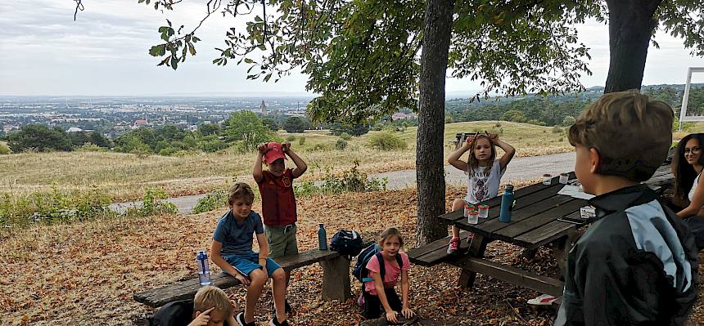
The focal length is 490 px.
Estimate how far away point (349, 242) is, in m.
4.867
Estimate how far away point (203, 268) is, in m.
4.004
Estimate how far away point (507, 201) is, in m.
4.180
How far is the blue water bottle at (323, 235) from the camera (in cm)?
486.9
